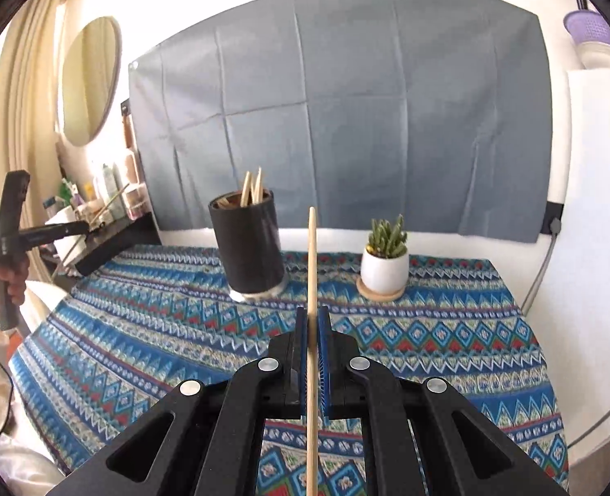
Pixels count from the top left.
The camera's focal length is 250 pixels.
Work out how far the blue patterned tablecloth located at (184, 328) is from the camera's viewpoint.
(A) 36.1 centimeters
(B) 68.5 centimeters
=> (A) 36.1 centimeters
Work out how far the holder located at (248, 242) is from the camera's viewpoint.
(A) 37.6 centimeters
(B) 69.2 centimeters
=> (A) 37.6 centimeters
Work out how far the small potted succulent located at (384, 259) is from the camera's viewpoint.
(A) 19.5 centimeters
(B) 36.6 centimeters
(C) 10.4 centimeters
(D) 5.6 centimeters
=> (B) 36.6 centimeters
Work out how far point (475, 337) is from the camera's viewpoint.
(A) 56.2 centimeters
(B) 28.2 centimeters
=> (B) 28.2 centimeters
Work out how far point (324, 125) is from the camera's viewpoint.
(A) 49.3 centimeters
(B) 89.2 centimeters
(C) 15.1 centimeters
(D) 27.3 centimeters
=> (A) 49.3 centimeters
